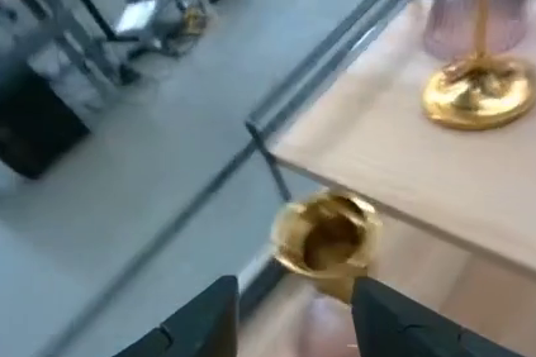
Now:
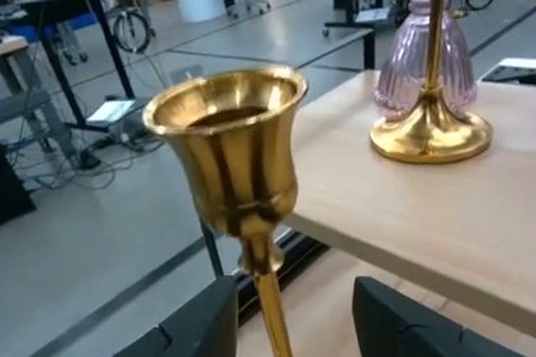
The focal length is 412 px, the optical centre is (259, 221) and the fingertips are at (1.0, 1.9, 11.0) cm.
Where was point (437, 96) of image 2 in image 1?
[486, 67]
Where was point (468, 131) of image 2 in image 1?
[515, 92]
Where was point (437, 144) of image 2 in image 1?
[483, 114]
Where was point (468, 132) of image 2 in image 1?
[515, 94]
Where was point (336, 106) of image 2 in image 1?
[387, 62]
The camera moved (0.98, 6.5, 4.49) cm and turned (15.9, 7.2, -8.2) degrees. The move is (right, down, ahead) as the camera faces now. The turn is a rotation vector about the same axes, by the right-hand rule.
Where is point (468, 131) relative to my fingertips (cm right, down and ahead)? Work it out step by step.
In image 1: (515, 92)
Lens distortion: small
With the camera's turn undone = (515, 92) rotated by (-15.9, -7.2, 8.2) degrees = (447, 245)
Parallax in y = 245 - 131 = 114 px
Pixels from centre = 245 - 221 = 24 px
Depth = (focal length · move down - pixels from centre · move ahead) / parallax = (412 · 6.5 - 24 · 4.49) / 114 = (2678 - 107.76) / 114 = 2570.24 / 114 = 22.5 cm
Right of the camera = (x - centre x) · depth / focal length = (468 - 259) · 22.5 / 412 = 11.4 cm
Down from the camera = (y - centre y) · depth / focal length = (131 - 221) · 22.5 / 412 = -4.9 cm
From the fingertips = (right, down, depth) - fingertips = (11.4, -4.9, 22.5) - (1.0, 1.9, 11.0) = (10.4, -6.8, 11.5) cm
Between the fingers? no
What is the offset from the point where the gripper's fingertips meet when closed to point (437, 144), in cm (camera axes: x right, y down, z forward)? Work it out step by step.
In image 1: (483, 114)
Lens distortion: small
With the camera's turn undone = (483, 114) rotated by (-15.9, -7.2, 8.2) degrees = (420, 260)
Parallax in y = 260 - 144 = 116 px
Pixels from centre = 260 - 221 = 39 px
Depth = (focal length · move down - pixels from centre · move ahead) / parallax = (412 · 6.5 - 39 · 4.49) / 116 = (2678 - 175.11) / 116 = 2502.89 / 116 = 21.6 cm
Right of the camera = (x - centre x) · depth / focal length = (437 - 259) · 21.6 / 412 = 9.3 cm
Down from the camera = (y - centre y) · depth / focal length = (144 - 221) · 21.6 / 412 = -4.0 cm
From the fingertips = (right, down, depth) - fingertips = (9.3, -4.0, 21.6) - (1.0, 1.9, 11.0) = (8.3, -5.9, 10.6) cm
Between the fingers? no
